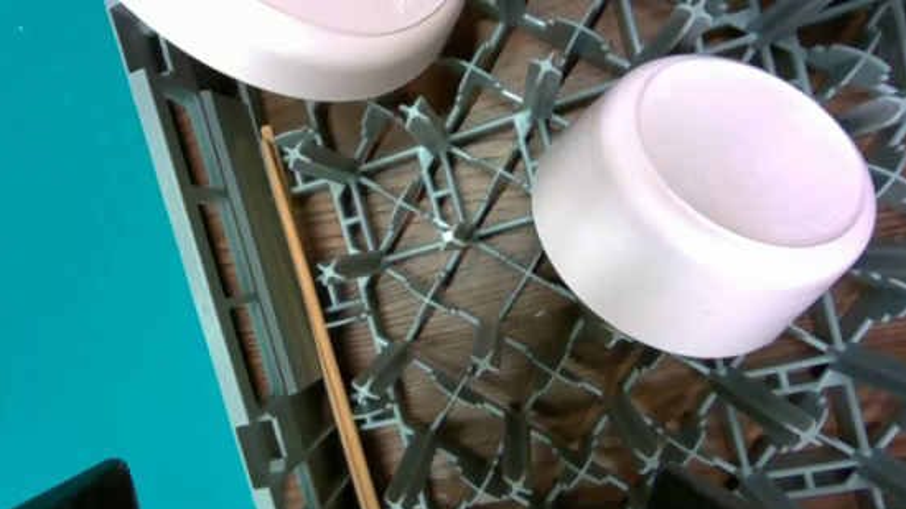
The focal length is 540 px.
(1) Does a 5 centimeters opening suffice to grasp the bowl across its width? (yes/no)
Solution: No.
(2) Which of these is closer to the viewer: the chopstick or the bowl?
Solution: The bowl.
